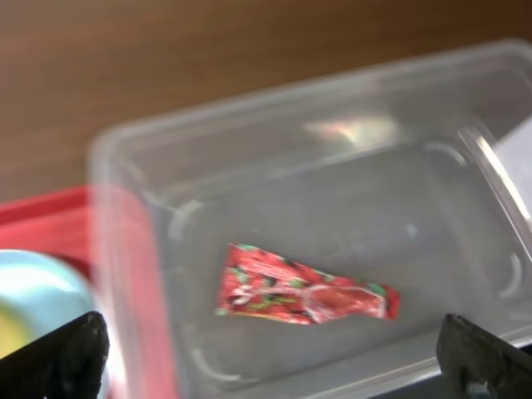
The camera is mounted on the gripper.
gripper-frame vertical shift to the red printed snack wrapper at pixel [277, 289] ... 107 millimetres down
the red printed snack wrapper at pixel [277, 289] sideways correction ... 3 millimetres to the right
